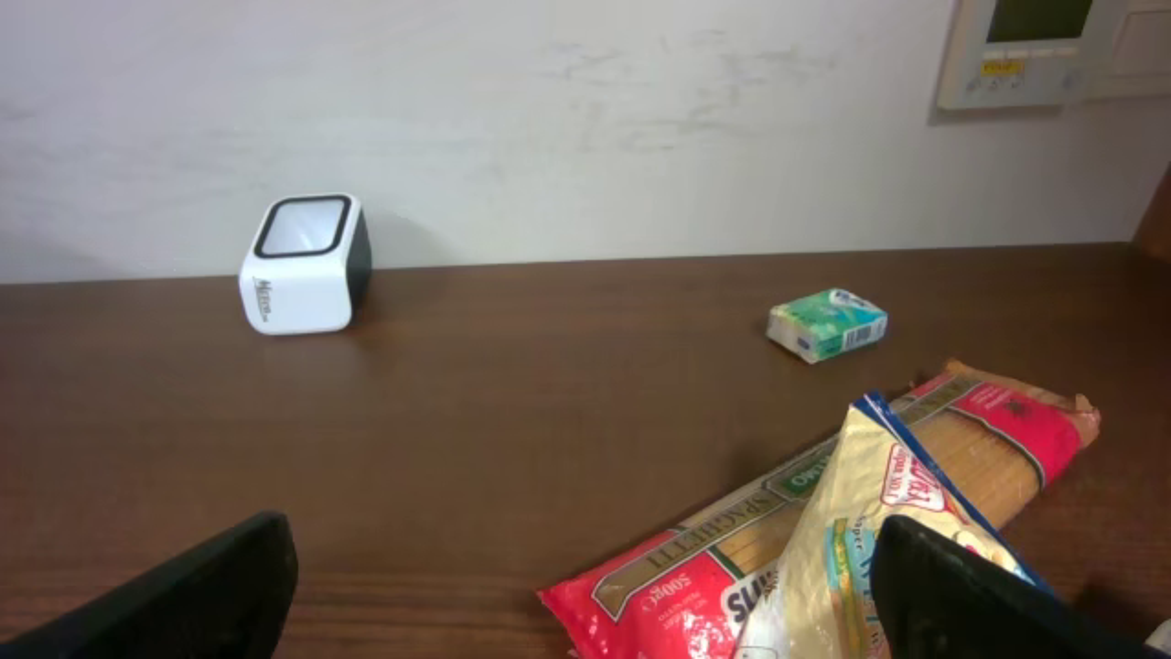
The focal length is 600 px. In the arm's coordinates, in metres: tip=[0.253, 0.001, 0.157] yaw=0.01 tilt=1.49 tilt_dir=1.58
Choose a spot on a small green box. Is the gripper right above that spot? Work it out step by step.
Small green box: at (827, 323)
Where the gripper would land: below the picture
Gap right in the picture ≈ 0.180 m
Gap up in the picture ≈ 0.330 m
Picture right, in the arm's axes = (cos(yaw), sin(yaw)) = (cos(0.01), sin(0.01)) = (1.000, 0.010)
Picture up, in the arm's axes = (-sin(yaw), cos(yaw)) = (-0.010, 1.000)
Move = gap right · picture right + gap up · picture up = 0.180 · (1.000, 0.010) + 0.330 · (-0.010, 1.000) = (0.177, 0.332) m
New position = tip + move = (0.253, 0.001) + (0.177, 0.332) = (0.430, 0.333) m
Length of the move = √(0.177² + 0.332²) = 0.376 m
Lined up (within 0.02 m)? 0.376 ≥ 0.02, so no
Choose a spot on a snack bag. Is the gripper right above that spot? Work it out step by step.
Snack bag: at (815, 615)
Where the gripper would land: below the picture
Gap right in the picture ≈ 0.078 m
Gap up in the picture ≈ 0.067 m
Picture right, in the arm's axes = (cos(yaw), sin(yaw)) = (cos(0.01), sin(0.01)) = (1.000, 0.010)
Picture up, in the arm's axes = (-sin(yaw), cos(yaw)) = (-0.010, 1.000)
Move = gap right · picture right + gap up · picture up = 0.078 · (1.000, 0.010) + 0.067 · (-0.010, 1.000) = (0.077, 0.068) m
New position = tip + move = (0.253, 0.001) + (0.077, 0.068) = (0.330, 0.069) m
Length of the move = √(0.077² + 0.068²) = 0.103 m
Lined up (within 0.02 m)? 0.103 ≥ 0.02, so no
